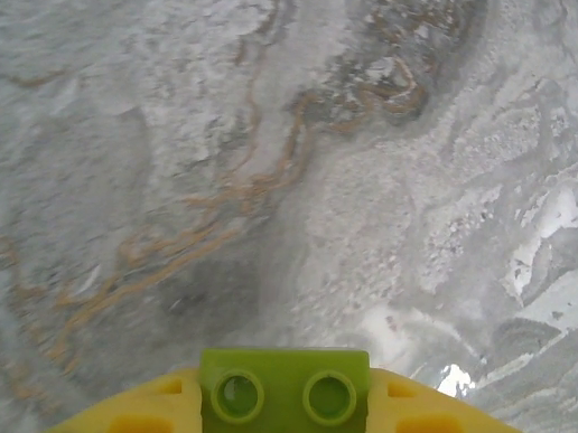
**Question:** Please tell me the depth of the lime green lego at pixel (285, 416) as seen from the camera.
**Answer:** approximately 7.2 cm

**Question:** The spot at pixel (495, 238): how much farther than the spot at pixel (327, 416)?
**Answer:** approximately 8.4 cm

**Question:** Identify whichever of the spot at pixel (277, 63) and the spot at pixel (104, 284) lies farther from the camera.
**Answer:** the spot at pixel (277, 63)

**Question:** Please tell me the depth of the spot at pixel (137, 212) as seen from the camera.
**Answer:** approximately 13.5 cm

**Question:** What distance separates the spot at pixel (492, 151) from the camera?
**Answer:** approximately 16.0 cm

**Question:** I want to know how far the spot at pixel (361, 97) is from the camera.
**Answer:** approximately 15.5 cm

